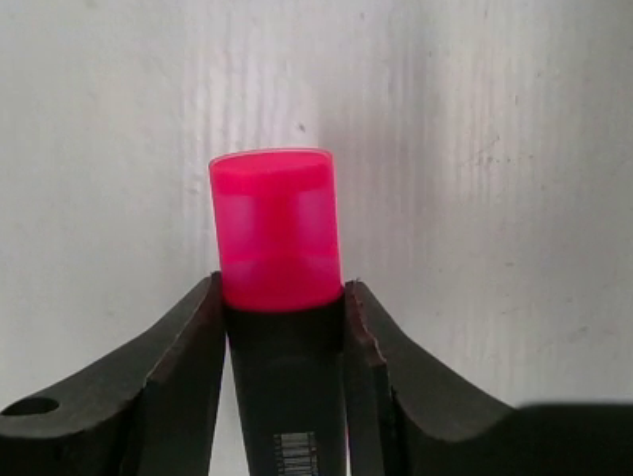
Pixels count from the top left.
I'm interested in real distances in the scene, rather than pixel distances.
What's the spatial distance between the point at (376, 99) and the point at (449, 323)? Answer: 71 millimeters
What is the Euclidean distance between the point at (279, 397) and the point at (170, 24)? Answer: 113 millimeters
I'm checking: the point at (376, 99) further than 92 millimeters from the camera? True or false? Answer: true
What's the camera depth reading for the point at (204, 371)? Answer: 122 millimeters
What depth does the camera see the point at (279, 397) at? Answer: 145 millimeters
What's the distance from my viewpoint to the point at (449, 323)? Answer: 190 millimeters
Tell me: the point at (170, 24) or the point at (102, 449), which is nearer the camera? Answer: the point at (102, 449)
